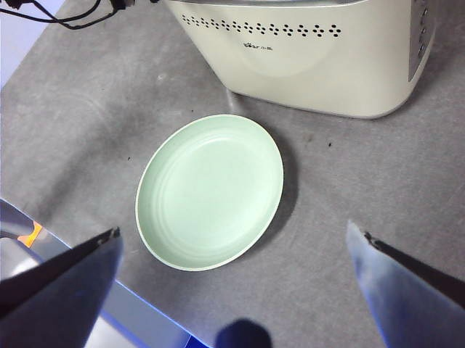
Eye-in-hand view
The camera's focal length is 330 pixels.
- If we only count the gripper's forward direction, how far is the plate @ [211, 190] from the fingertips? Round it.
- Roughly 26 cm.
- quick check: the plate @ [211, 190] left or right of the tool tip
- Left.
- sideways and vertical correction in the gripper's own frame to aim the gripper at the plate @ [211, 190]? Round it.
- Left: 3 cm, down: 10 cm.
